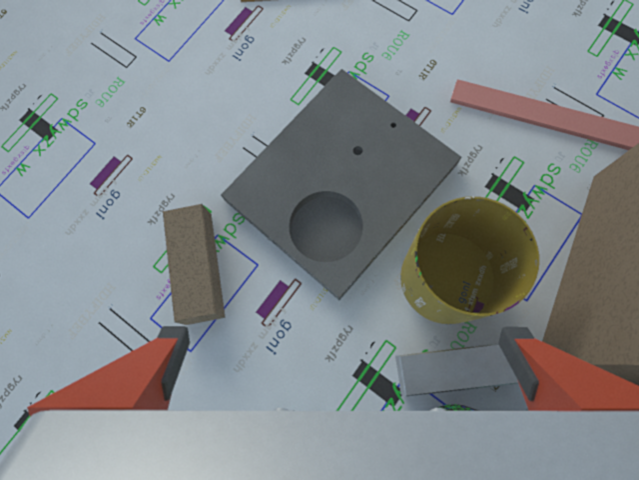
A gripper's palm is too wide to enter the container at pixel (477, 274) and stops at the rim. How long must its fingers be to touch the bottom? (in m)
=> 0.07
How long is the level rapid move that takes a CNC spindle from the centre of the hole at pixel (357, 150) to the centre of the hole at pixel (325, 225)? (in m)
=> 0.06
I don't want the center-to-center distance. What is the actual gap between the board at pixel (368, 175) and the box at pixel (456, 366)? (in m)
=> 0.05
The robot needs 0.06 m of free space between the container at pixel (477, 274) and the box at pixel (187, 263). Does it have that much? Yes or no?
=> Yes
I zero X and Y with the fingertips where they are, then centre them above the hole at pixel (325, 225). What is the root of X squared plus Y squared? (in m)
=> 0.08
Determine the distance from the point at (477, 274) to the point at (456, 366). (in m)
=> 0.06
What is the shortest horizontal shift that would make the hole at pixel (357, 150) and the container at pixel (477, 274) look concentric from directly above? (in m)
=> 0.10
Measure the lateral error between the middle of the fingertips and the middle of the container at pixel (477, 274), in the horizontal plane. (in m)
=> 0.08
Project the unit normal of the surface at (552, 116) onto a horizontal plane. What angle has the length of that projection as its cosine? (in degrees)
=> 90
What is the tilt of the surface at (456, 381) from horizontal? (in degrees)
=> 0
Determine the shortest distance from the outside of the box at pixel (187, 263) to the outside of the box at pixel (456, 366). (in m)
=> 0.11
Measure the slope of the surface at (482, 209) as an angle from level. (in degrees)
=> 89
